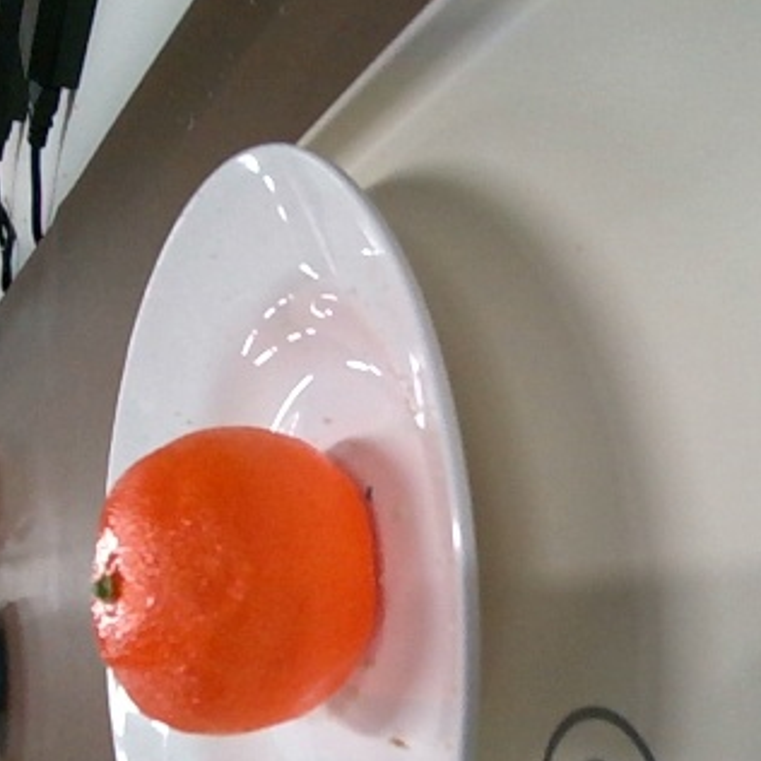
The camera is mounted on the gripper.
### Which lies at a shorter distance from the camera: the orange at (237, 562) or the plate at (285, 321)?
The orange.

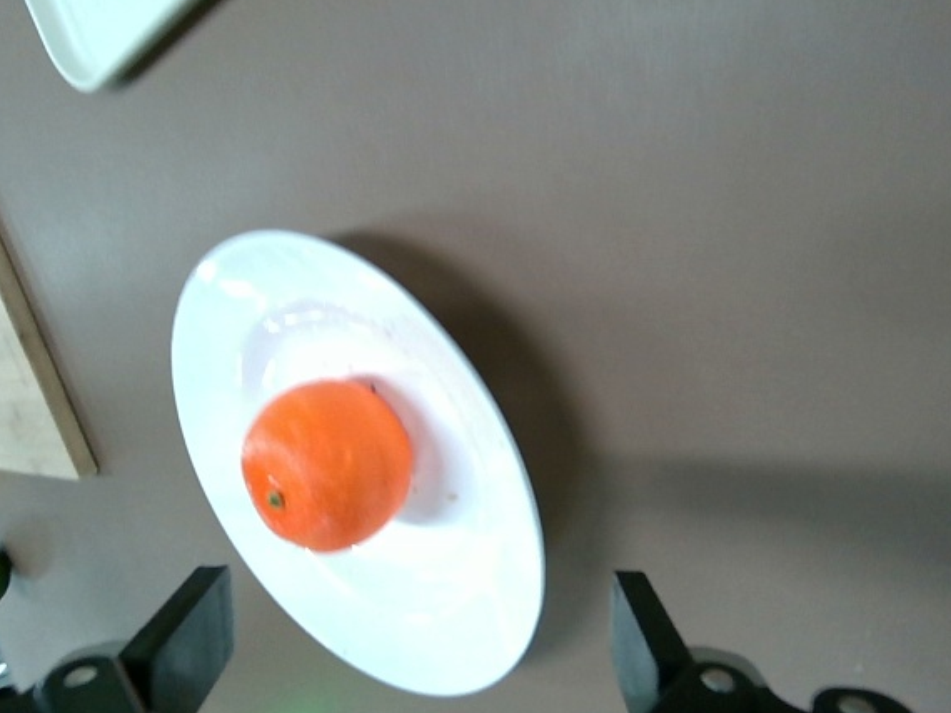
### Which lies at a shorter distance from the camera: the orange at (326, 451) or the plate at (429, 605)?
The orange.

